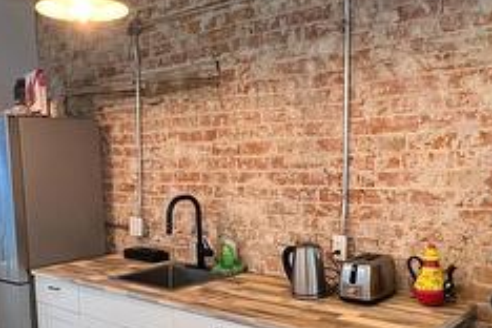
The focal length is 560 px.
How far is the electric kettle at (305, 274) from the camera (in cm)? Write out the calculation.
Endpoints: (305, 242), (305, 299)
Physical size: about 24.8 cm
Size in pixels = 299 - 242 = 57 px
Depth = focal length * physical size / size in pixels = 560 * 24.8 / 57 = 243.6 cm
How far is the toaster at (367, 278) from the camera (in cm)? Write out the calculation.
Endpoints: (338, 278), (396, 278)
Physical size: about 23.7 cm
Size in pixels = 396 - 338 = 58 px
Depth = focal length * physical size / size in pixels = 560 * 23.7 / 58 = 228.8 cm
